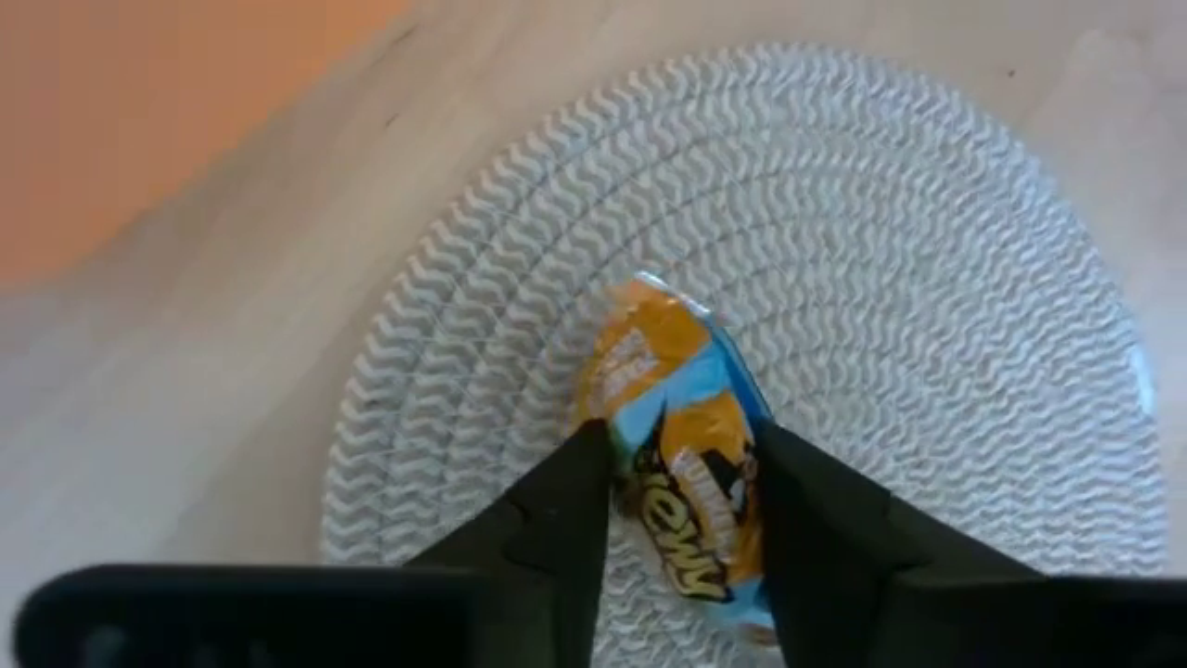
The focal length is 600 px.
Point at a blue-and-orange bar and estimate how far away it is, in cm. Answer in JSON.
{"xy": [690, 446], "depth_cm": 9.2}
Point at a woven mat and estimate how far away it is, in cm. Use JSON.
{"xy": [928, 279], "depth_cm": 14.3}
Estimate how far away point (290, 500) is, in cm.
10.9
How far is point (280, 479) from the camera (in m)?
0.11
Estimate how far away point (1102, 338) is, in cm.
15.7
